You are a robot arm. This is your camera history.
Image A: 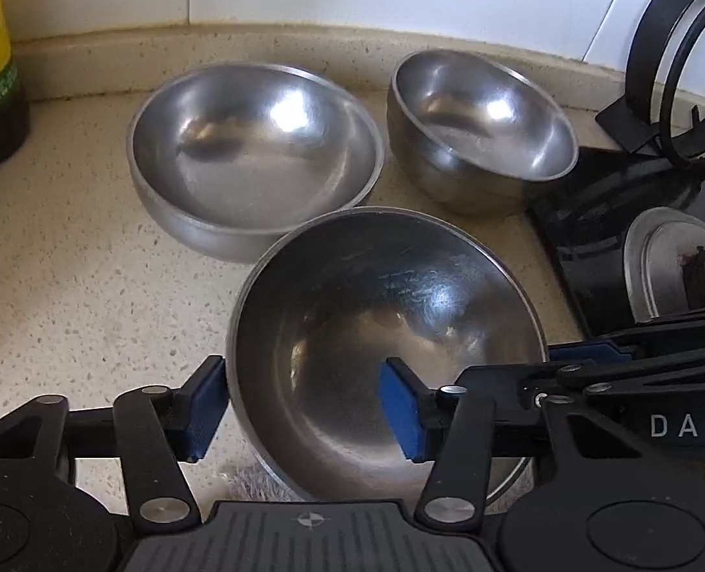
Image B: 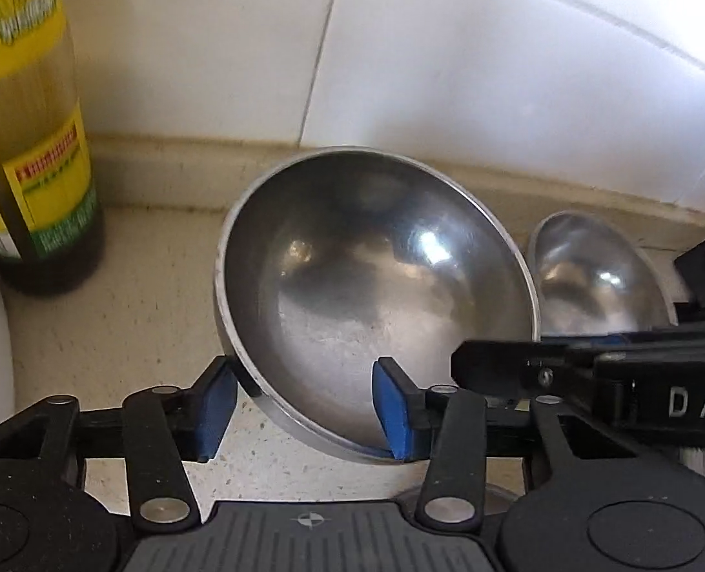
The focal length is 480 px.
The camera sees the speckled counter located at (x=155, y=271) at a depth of 25.0 centimeters.
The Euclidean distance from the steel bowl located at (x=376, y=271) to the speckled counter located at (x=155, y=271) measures 13.6 centimeters.
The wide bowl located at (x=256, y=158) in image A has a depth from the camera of 23.3 centimeters.
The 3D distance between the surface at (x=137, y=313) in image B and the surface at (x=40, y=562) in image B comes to 20.7 centimeters.
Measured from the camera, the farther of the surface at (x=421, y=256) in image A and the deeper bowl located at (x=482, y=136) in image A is the deeper bowl located at (x=482, y=136) in image A.
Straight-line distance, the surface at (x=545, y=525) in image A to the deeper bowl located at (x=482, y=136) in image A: 26.5 centimeters.
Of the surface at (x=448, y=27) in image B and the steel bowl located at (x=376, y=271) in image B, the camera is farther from the surface at (x=448, y=27) in image B.
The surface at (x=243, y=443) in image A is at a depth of 18.8 centimeters.
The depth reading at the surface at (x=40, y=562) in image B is 4.3 centimeters.
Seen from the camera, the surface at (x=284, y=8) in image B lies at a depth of 19.3 centimeters.
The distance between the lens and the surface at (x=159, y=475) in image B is 6.9 centimeters.
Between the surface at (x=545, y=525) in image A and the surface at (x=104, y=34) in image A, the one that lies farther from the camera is the surface at (x=104, y=34) in image A.
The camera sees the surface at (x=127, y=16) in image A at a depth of 25.0 centimeters.
